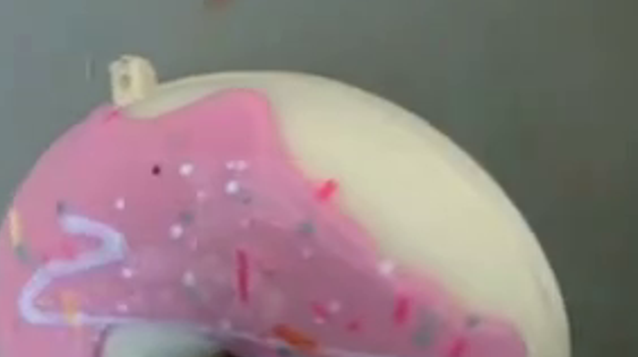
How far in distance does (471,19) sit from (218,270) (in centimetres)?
6.0

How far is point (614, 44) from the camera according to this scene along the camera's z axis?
0.119 meters

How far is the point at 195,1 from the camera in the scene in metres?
0.119

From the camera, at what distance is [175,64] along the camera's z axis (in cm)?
12.2

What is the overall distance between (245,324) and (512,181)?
0.061m

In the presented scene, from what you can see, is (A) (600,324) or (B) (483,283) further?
(A) (600,324)

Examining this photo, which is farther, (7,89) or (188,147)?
(7,89)

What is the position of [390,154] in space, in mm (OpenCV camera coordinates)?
(9, -3, 87)

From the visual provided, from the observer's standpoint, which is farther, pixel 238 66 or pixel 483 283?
pixel 238 66

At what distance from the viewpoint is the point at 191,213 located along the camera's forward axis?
8.7 cm

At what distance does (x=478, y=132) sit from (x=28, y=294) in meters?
0.072

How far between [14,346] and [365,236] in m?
0.053

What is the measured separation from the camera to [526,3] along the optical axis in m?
0.117

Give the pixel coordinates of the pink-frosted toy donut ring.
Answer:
(265, 288)

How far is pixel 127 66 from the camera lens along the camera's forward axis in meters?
0.122

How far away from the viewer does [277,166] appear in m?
0.084

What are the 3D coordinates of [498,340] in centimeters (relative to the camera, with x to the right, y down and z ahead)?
(2.1, 1.9, 8.2)

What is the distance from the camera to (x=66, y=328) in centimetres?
9.7
